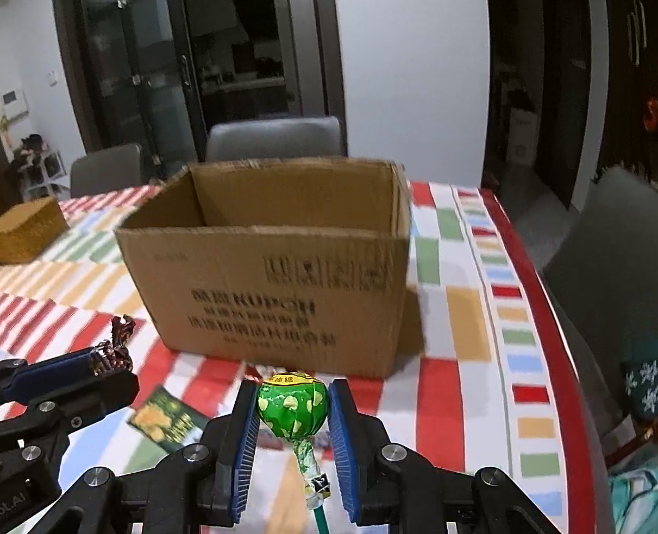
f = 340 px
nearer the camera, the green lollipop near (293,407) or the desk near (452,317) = green lollipop
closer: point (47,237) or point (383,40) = point (47,237)
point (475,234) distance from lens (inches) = 19.0
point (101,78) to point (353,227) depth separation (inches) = 40.7
